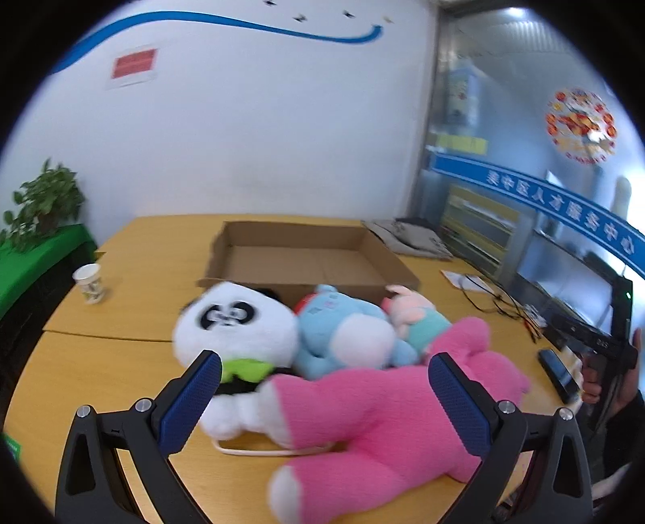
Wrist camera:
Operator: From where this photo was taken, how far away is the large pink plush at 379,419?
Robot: Around 20.0 cm
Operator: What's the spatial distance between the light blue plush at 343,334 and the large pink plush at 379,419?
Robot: Around 14.4 cm
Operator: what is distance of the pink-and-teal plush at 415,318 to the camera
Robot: Around 37.8 cm
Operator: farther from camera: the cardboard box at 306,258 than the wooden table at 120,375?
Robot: Yes
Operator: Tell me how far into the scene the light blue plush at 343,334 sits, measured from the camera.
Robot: Around 33.1 cm
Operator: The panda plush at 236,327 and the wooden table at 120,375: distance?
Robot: Around 22.7 cm
